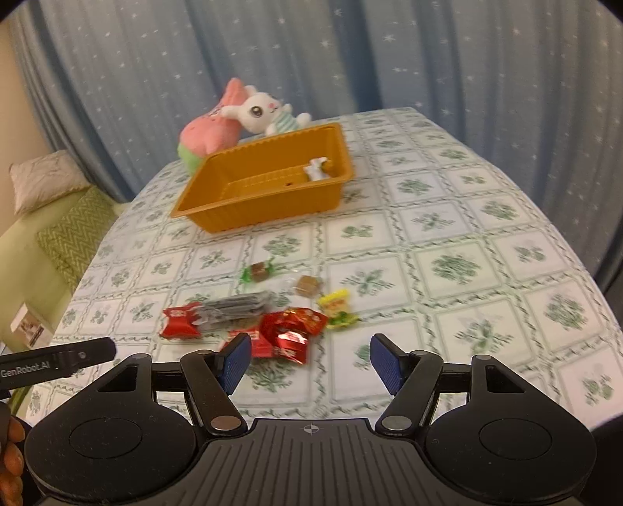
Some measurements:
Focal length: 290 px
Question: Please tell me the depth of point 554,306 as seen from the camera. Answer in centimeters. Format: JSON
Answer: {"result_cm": 21.6}

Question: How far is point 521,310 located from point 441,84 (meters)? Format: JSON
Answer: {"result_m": 0.778}

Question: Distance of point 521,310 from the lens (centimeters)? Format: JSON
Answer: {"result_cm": 22.8}

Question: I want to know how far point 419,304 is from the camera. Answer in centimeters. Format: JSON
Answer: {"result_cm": 27.0}

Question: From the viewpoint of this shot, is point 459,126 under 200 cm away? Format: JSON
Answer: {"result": true}

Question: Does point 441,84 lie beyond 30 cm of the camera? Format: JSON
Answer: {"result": true}

